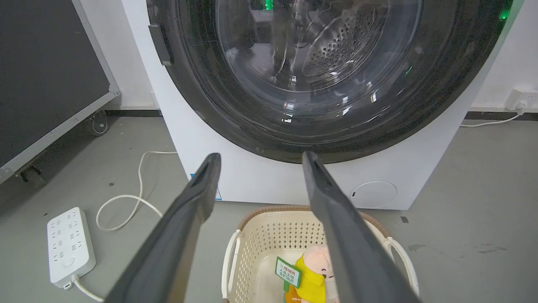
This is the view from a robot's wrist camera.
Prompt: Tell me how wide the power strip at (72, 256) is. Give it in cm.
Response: Something like 11.4 cm.

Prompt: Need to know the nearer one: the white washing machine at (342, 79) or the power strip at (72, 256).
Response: The white washing machine is closest.

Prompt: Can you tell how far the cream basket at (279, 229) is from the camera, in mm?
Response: It's roughly 470 mm from the lens.

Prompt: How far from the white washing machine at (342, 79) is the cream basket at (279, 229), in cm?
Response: Close to 34.9 cm.

